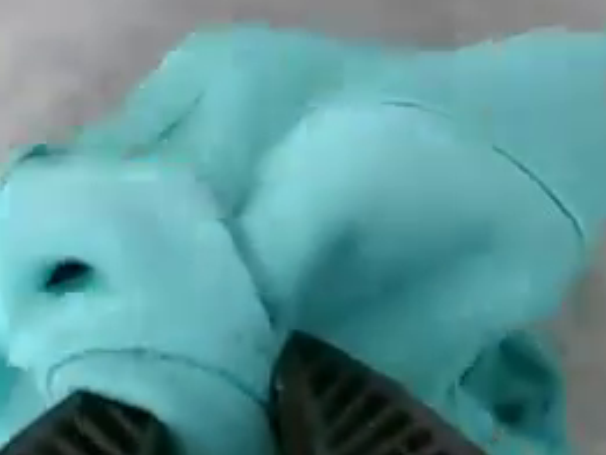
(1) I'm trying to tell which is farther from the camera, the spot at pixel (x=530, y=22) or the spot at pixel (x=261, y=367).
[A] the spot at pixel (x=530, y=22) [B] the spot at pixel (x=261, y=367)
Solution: [A] the spot at pixel (x=530, y=22)
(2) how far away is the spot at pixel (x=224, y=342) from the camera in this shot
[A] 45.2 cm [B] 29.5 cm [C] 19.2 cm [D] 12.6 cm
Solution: [D] 12.6 cm
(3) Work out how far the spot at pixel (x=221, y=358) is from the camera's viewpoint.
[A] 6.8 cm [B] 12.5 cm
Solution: [B] 12.5 cm
